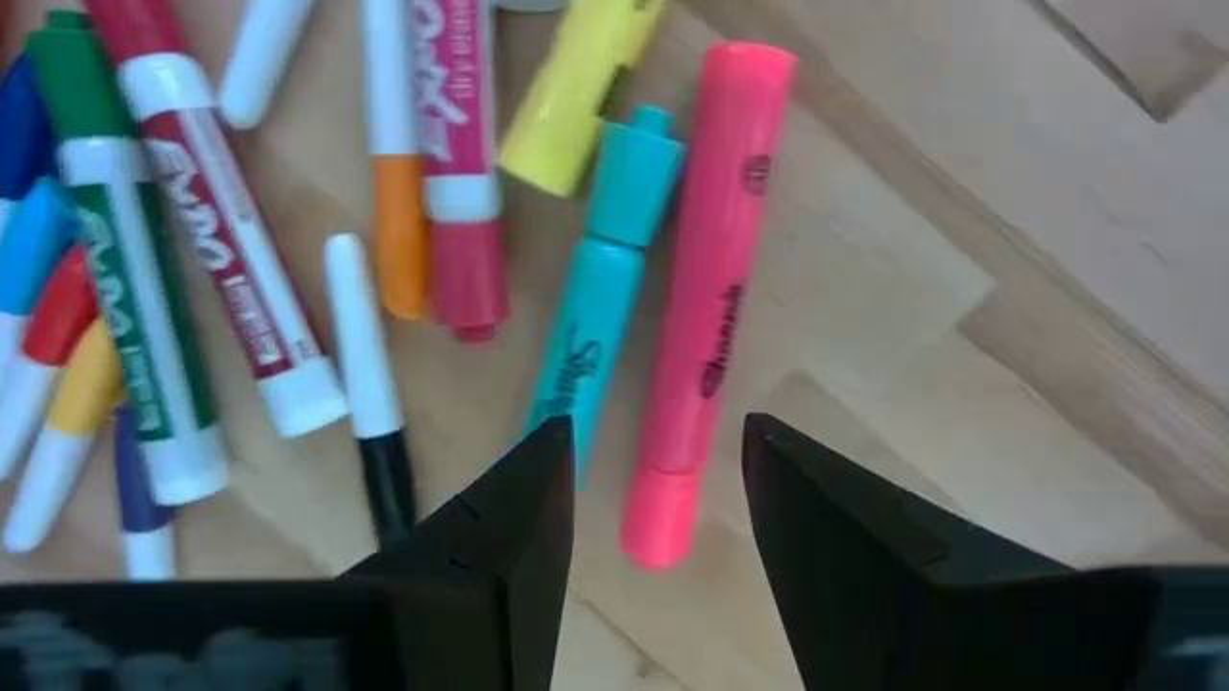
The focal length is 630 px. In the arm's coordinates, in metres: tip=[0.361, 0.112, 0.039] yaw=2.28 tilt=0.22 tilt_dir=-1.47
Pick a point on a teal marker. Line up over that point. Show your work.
Teal marker: pixel (600, 315)
Going straight down, the gripper lands at: (683, 392)
Gap right in the image ≈ -0.019 m
Gap up in the image ≈ 0.016 m
Image right, in the arm's axes = (cos(yaw), sin(yaw)) = (cos(2.28), sin(2.28)) = (-0.651, 0.759)
Image up, in the arm's axes = (-sin(yaw), cos(yaw)) = (-0.759, -0.651)
Move = gap right · image right + gap up · image up = -0.019 · (-0.651, 0.759) + 0.016 · (-0.759, -0.651) = (0.000, -0.025) m
New position = tip + move = (0.361, 0.112) + (0.000, -0.025) = (0.361, 0.087) m
Distance to move = √(0.000² + (-0.025)²) = 0.025 m
Lined up to begin with (within 0.02 m)? 0.025 ≥ 0.02, so no
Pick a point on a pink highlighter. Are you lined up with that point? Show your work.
Pink highlighter: pixel (701, 306)
Going straight down, the gripper lands at: (683, 392)
Gap right in the image ≈ 0.003 m
Gap up in the image ≈ 0.019 m
Image right, in the arm's axes = (cos(yaw), sin(yaw)) = (cos(2.28), sin(2.28)) = (-0.651, 0.759)
Image up, in the arm's axes = (-sin(yaw), cos(yaw)) = (-0.759, -0.651)
Move = gap right · image right + gap up · image up = 0.003 · (-0.651, 0.759) + 0.019 · (-0.759, -0.651) = (-0.016, -0.010) m
New position = tip + move = (0.361, 0.112) + (-0.016, -0.010) = (0.345, 0.102) m
Distance to move = √((-0.016)² + (-0.010)²) = 0.019 m
Lined up (within 0.02 m)? 0.019 < 0.02, so yes
